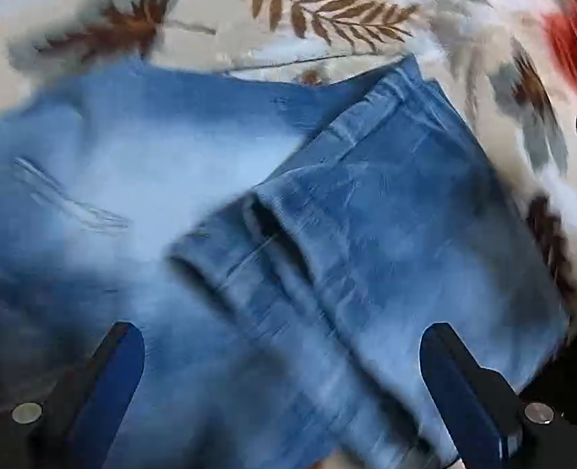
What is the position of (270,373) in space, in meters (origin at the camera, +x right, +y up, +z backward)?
(-0.007, -0.059, -0.171)

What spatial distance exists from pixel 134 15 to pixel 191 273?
0.669ft

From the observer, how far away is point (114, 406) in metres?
0.091

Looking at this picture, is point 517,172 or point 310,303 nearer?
point 310,303

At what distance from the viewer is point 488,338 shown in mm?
192

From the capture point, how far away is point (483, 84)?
28.6 centimetres

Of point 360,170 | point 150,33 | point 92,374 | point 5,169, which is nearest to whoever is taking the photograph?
point 92,374

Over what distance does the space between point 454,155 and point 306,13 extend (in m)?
0.167

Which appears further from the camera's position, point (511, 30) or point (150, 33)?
point (511, 30)

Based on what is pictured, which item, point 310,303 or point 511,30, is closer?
point 310,303

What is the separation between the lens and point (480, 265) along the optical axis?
0.671 ft

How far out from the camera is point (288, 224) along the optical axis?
0.188 meters

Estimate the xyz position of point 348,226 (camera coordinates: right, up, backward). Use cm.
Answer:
(2.8, 0.4, -19.6)

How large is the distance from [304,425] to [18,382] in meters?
0.120

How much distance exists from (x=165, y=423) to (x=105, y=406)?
3.03 inches

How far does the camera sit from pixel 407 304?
18.9 cm

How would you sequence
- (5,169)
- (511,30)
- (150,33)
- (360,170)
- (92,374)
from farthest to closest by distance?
(511,30) > (150,33) > (360,170) > (5,169) > (92,374)

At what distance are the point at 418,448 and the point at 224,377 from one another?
0.099 m

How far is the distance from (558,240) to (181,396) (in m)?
0.269

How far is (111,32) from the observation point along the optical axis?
248 mm

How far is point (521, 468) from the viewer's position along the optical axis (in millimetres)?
63

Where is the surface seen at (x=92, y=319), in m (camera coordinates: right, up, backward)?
(-0.079, -0.035, -0.154)

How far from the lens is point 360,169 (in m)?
0.205
